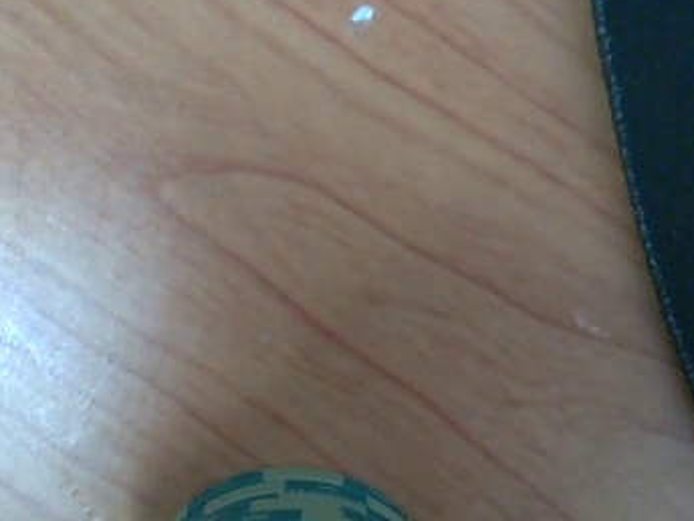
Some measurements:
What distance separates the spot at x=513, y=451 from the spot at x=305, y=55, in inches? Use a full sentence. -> Measured in 3D, the distance from the spot at x=513, y=451 to the spot at x=305, y=55 is 2.2 in.
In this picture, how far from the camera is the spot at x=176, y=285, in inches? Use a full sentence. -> The image puts the spot at x=176, y=285 at a depth of 3.7 in.
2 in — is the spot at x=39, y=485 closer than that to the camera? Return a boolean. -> False
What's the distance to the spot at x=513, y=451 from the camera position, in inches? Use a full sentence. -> In camera coordinates, the spot at x=513, y=451 has a depth of 4.0 in.
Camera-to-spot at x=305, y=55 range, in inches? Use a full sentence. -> The distance from the camera to the spot at x=305, y=55 comes out to 3.6 in.
